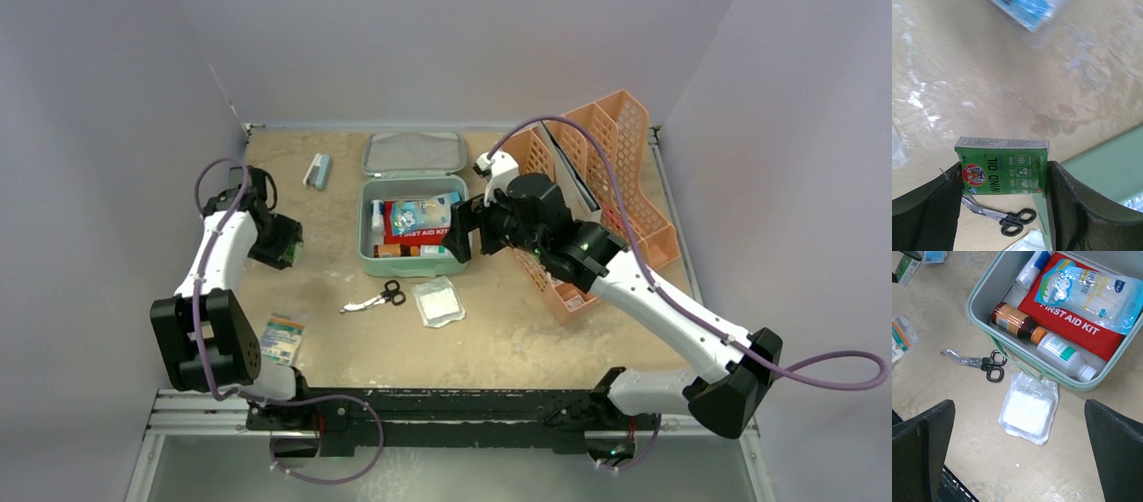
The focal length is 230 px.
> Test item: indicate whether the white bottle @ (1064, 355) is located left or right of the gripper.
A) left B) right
B)
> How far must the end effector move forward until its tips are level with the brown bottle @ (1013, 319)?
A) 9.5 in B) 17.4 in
A)
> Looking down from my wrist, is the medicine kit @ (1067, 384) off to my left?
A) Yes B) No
B)
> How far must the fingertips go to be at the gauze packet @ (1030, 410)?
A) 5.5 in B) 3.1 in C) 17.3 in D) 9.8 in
D)
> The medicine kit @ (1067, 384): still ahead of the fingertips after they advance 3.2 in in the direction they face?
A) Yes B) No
A)
